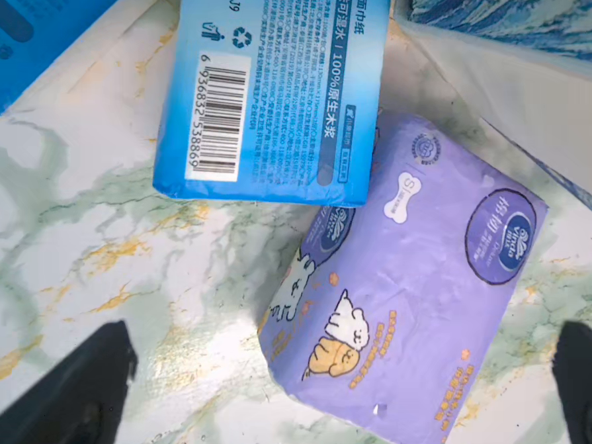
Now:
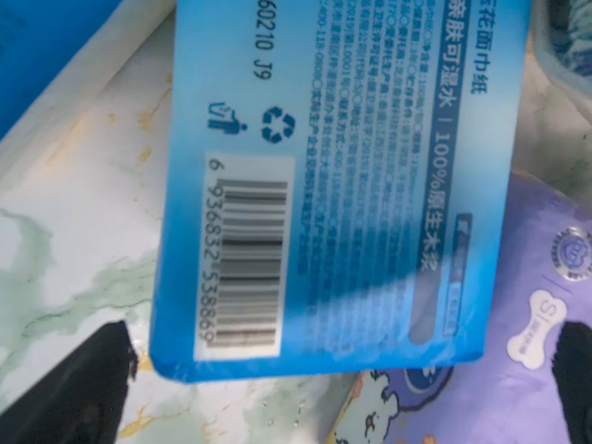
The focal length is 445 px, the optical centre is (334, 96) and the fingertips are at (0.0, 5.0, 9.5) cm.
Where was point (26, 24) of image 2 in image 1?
out of view
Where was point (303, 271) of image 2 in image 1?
[253, 127]
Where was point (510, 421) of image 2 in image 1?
[386, 259]
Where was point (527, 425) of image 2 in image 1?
[397, 261]
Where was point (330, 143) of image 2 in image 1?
[271, 51]
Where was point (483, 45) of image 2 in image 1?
[361, 6]
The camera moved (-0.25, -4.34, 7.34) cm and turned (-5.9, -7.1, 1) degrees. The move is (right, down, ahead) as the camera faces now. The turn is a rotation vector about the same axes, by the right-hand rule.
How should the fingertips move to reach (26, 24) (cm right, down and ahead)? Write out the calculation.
Match in image 1: out of view, so can't triangulate
Depth ≈ 8.3 cm
Right of the camera = (x − centre x) × depth / focal length = (26 − 334) × 8.3 / 445 = -5.7 cm
Down from the camera = (y − centre y) × depth / focal length = (24 − 96) × 8.3 / 445 = -1.3 cm
From the fingertips = (right, down, depth) − fingertips = (-5.7, -1.3, 8.3) − (0.0, 5.0, 9.5) = (-5.7, -6.3, -1.2) cm
Would the fingertips close on that exact spot? no
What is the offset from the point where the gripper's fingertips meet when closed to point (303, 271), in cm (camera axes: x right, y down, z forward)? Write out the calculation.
Match in image 1: (253, 127)
Lens distortion: small
Without the rotation = (253, 127) rotated by (5.9, 7.1, -1) degrees = (309, 82)
Disparity in y = 82 − 271 = -189 px
Pixels from centre = 82 − 96 = -14 px
Depth = (focal length × move down − pixels from centre × move ahead) / disparity = (445 × (-4.34) − (-14) × 7.34) / (-189) = (-1931.3 − (-102.76)) / (-189) = -1828.54 / (-189) = 9.7 cm
Right of the camera ≈ -0.7 cm
Down from the camera ≈ 3.6 cm
From the fingertips = (right, down, depth) − fingertips = (-0.7, 3.6, 9.7) − (0.0, 5.0, 9.5) = (-0.7, -1.4, 0.2) cm
Would the fingertips close on that exact spot? maybe
